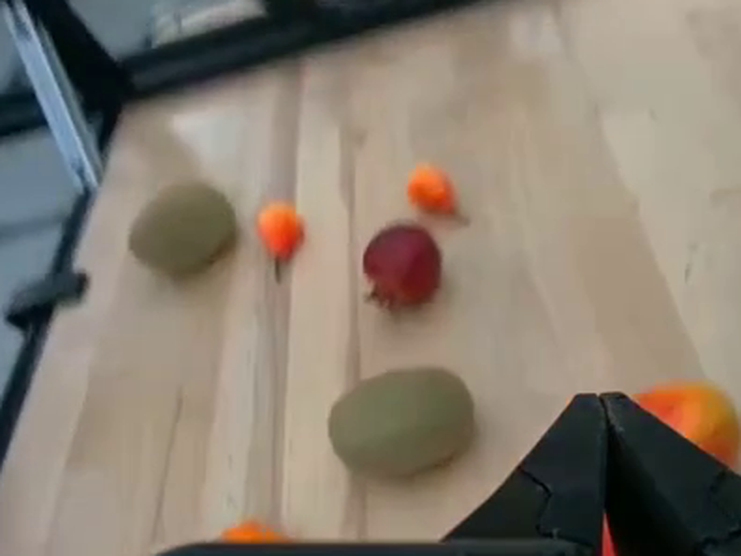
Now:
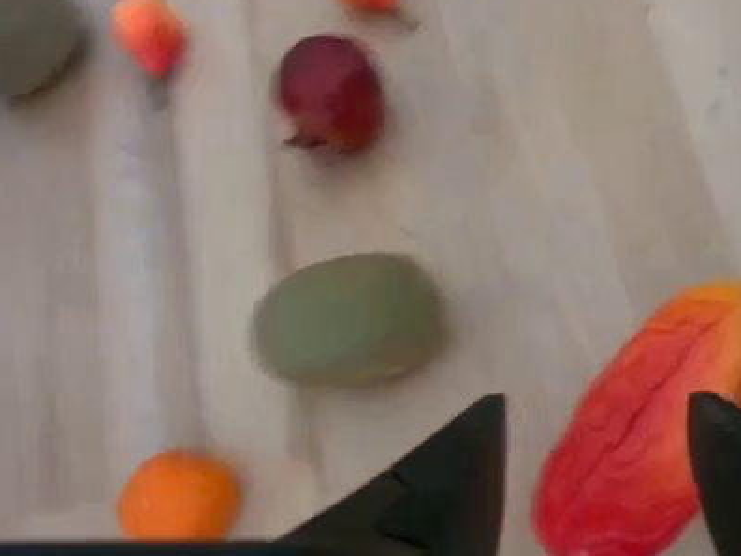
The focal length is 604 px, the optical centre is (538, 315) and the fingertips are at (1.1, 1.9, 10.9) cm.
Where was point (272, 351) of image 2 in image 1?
[341, 435]
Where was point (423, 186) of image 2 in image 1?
[466, 327]
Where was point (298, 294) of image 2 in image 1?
[366, 393]
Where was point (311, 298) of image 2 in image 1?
[375, 395]
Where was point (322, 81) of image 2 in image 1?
[397, 256]
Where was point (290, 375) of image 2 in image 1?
[352, 455]
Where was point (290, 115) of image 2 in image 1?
[372, 278]
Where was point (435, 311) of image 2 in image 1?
[469, 413]
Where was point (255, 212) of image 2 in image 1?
[337, 347]
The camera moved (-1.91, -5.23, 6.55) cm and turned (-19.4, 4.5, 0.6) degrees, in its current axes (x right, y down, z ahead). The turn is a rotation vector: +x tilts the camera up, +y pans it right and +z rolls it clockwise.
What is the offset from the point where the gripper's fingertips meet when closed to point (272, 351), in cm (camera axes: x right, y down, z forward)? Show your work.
In image 1: (341, 435)
Lens distortion: small
With the camera's turn undone = (341, 435) rotated by (19.4, -4.5, -0.6) degrees = (289, 231)
Parallax in y = 231 − 351 = -120 px
Pixels from centre = 231 − 315 = -84 px
Depth = (focal length × move down − pixels from centre × move ahead) ÷ parallax = (604 × (-5.23) − (-84) × 6.55) ÷ (-120) = (-3158.92 − (-550.2)) ÷ (-120) = -2608.72 ÷ (-120) = 21.7 cm
Right of the camera = (x − centre x) × depth ÷ focal length = (272 − 538) × 21.7 ÷ 604 = -9.6 cm
Down from the camera = (y − centre y) × depth ÷ focal length = (351 − 315) × 21.7 ÷ 604 = 1.3 cm
Offset = (right, down, depth) − fingertips = (-9.6, 1.3, 21.7) − (1.1, 1.9, 10.9) = (-10.7, -0.6, 10.8) cm
Between the fingers? no
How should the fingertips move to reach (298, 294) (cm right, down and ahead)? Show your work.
In image 1: (366, 393)
Lens distortion: small
With the camera's turn undone = (366, 393) rotated by (19.4, -4.5, -0.6) degrees = (310, 188)
Parallax in y = 188 − 294 = -106 px
Pixels from centre = 188 − 315 = -127 px
Depth = (focal length × move down − pixels from centre × move ahead) ÷ parallax = (604 × (-5.23) − (-127) × 6.55) ÷ (-106) = (-3158.92 − (-831.85)) ÷ (-106) = -2327.07 ÷ (-106) = 22.0 cm
Right of the camera = (x − centre x) × depth ÷ focal length = (298 − 538) × 22.0 ÷ 604 = -8.7 cm
Down from the camera = (y − centre y) × depth ÷ focal length = (294 − 315) × 22.0 ÷ 604 = -0.8 cm
Offset = (right, down, depth) − fingertips = (-8.7, -0.8, 22.0) − (1.1, 1.9, 10.9) = (-9.8, -2.7, 11.1) cm
Between the fingers? no
